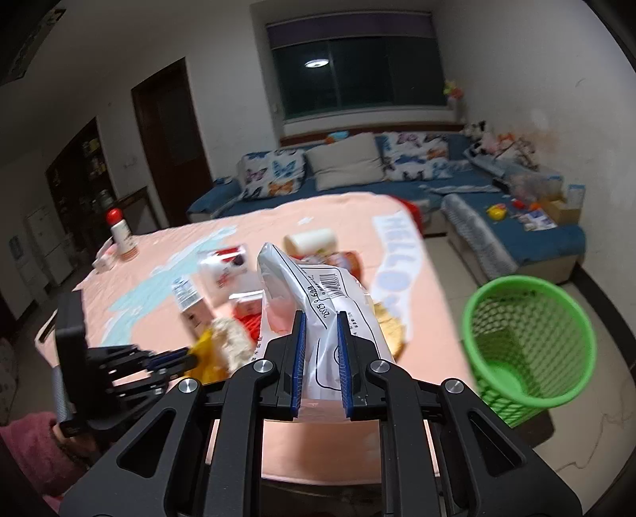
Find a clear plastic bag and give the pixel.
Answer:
[318, 294]

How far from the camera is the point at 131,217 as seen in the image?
2.535 meters

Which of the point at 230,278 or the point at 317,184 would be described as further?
the point at 317,184

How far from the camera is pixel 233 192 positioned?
2.012m

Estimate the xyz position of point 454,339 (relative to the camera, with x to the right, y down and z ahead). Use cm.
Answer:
(16.7, 10.5, 26.2)

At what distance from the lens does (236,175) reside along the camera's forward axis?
2.300 m

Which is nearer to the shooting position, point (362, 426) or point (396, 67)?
point (362, 426)

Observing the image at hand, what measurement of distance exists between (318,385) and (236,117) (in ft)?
8.222

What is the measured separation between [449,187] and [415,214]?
831 millimetres

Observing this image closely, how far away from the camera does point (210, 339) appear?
234 mm

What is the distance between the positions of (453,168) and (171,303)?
224.8 cm

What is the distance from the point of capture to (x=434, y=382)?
0.724 feet

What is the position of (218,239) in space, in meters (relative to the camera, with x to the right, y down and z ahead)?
(-0.290, -0.046, 0.648)

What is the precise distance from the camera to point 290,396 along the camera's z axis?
0.067 meters

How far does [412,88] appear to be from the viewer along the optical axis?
7.507 feet

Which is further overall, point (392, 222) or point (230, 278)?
point (392, 222)

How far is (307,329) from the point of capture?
11.7 centimetres

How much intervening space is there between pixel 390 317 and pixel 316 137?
2.368 meters
